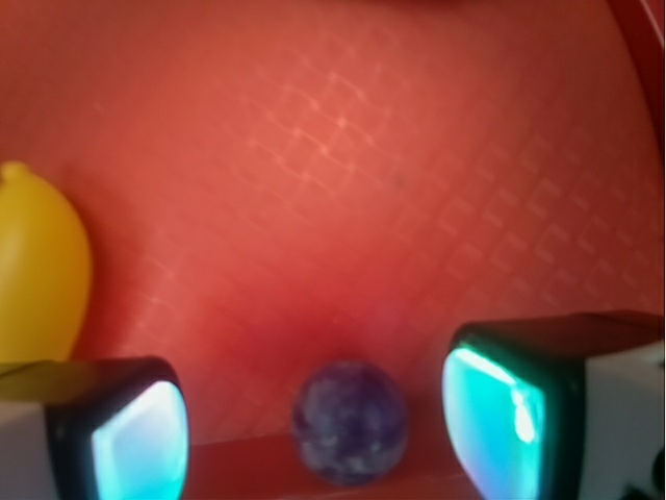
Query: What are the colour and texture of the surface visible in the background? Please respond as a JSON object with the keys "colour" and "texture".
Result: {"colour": "red", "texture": "raised woven or grid-like pattern"}
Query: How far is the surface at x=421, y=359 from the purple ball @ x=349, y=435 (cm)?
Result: 3.1
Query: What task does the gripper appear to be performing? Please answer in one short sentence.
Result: The gripper appears to be positioning itself to grasp a small round object between its fingers.
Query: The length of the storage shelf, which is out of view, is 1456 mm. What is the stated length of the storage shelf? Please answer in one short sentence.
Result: The stated length of the storage shelf is 1456 mm.
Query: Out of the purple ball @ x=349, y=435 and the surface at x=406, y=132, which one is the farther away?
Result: surface at x=406, y=132
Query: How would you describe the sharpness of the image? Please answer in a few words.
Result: Soft and somewhat blurry.
